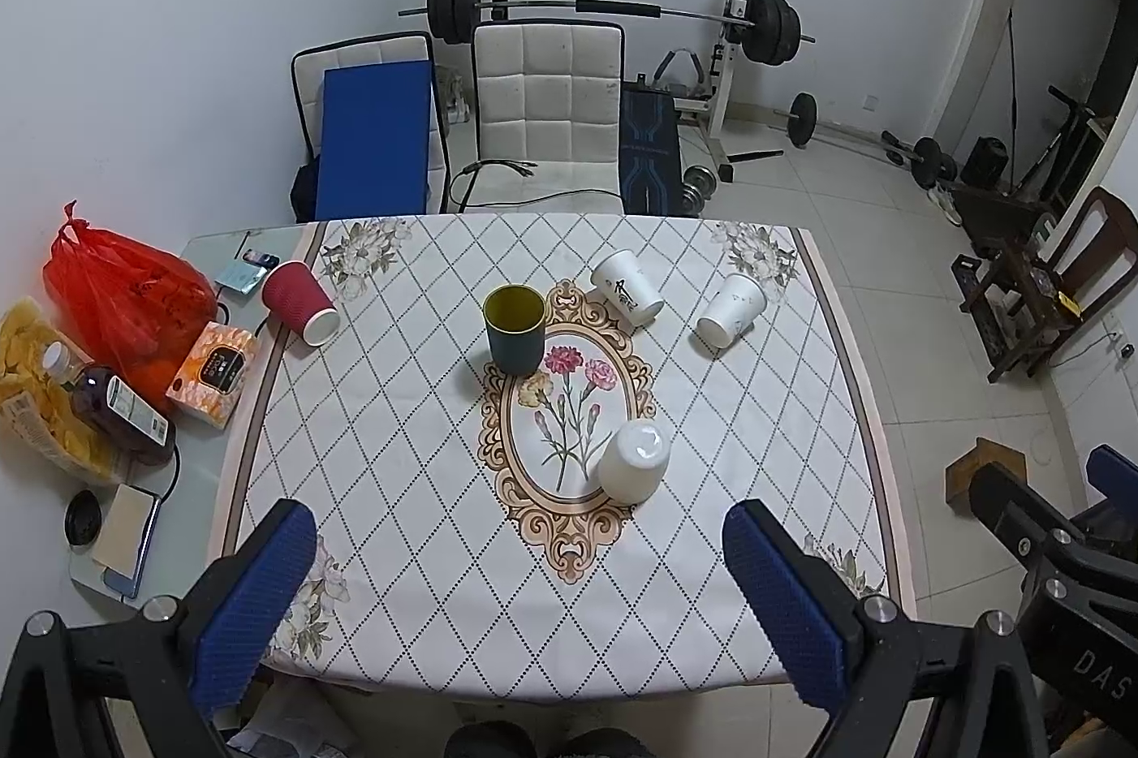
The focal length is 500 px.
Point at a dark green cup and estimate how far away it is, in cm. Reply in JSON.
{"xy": [514, 307], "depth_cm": 60.6}
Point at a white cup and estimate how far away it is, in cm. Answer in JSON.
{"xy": [618, 275], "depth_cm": 66.0}
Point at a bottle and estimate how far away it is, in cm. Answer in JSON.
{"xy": [104, 399], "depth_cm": 46.6}
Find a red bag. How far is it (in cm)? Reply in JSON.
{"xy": [135, 304], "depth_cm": 57.0}
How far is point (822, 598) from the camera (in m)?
0.069
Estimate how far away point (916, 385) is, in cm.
141.5
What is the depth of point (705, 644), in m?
0.450
